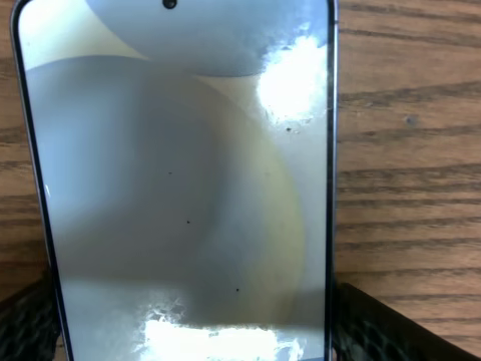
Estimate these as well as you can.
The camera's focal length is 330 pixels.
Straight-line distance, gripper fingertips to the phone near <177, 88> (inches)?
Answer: 2.3 in.
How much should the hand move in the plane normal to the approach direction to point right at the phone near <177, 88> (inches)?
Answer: 0.1 in to the left / 2.3 in up.
